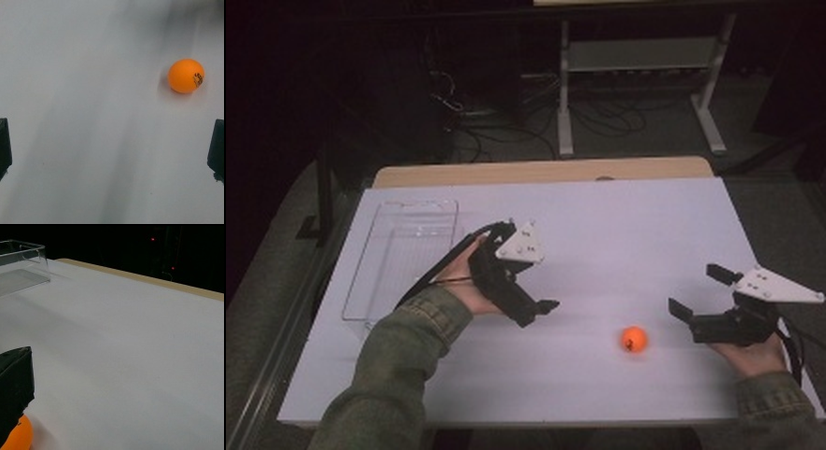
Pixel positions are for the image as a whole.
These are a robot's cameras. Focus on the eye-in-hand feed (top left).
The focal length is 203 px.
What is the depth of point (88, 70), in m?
0.30
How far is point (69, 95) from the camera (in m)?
0.29
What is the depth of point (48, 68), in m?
0.32
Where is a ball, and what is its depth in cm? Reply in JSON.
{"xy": [186, 75], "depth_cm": 22.7}
